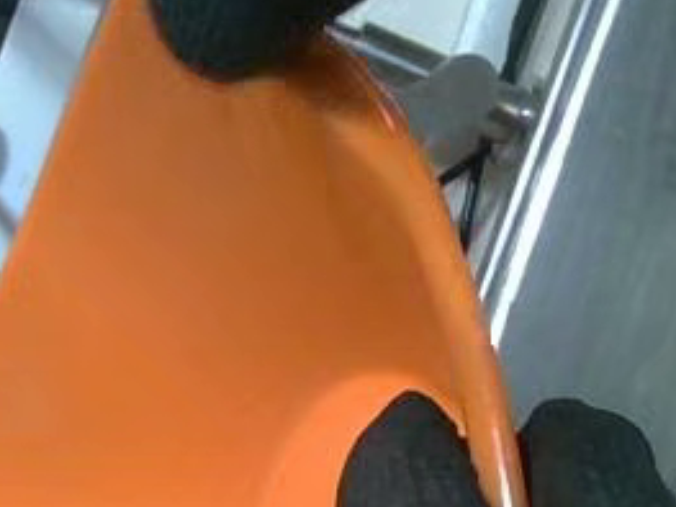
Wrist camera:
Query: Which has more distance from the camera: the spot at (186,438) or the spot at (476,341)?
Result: spot at (186,438)
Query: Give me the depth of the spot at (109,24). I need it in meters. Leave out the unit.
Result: 0.182
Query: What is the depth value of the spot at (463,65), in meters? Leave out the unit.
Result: 0.446
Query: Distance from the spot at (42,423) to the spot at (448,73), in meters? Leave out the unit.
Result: 0.261
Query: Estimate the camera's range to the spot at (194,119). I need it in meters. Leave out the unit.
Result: 0.183
